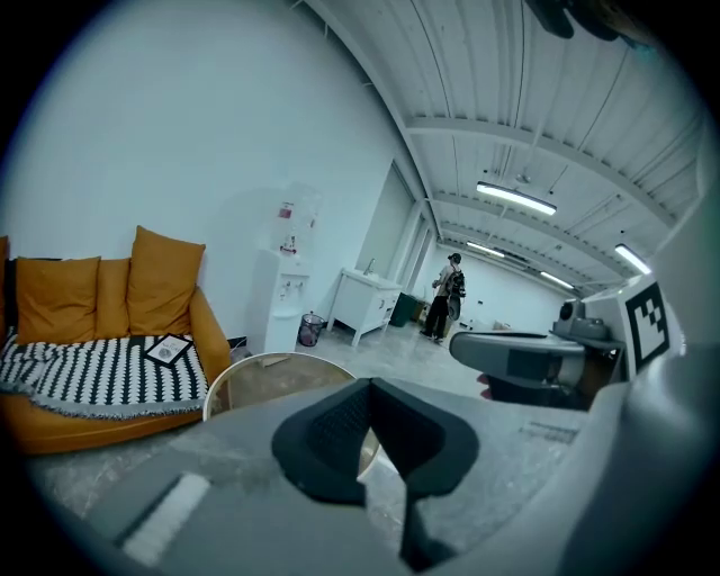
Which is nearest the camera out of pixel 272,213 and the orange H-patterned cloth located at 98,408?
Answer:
I can't find the orange H-patterned cloth in this picture.
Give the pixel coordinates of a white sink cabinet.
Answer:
366,298
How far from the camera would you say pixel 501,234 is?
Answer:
Pixel 501,234 sits about 347.5 centimetres away.
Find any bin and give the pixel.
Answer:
312,330
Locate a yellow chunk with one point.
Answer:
I can't spot any yellow chunk.
